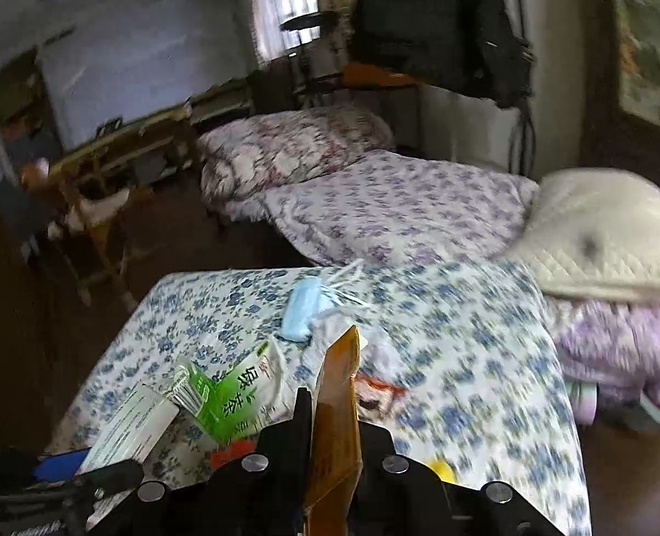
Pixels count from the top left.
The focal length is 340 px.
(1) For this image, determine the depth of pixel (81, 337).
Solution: approx. 118 centimetres
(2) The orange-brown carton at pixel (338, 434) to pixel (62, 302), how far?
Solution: approx. 205 centimetres
